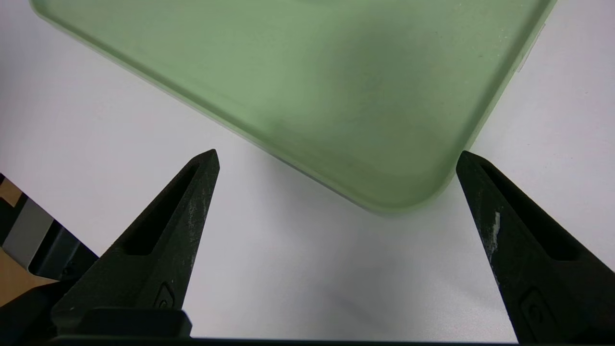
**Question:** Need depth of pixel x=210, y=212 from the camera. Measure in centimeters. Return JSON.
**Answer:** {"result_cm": 22.3}

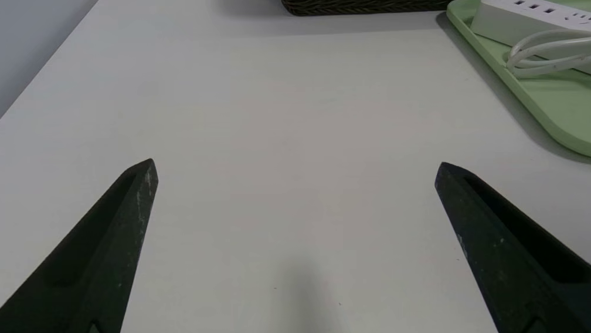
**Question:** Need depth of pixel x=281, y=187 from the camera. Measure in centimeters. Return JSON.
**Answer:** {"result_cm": 24.4}

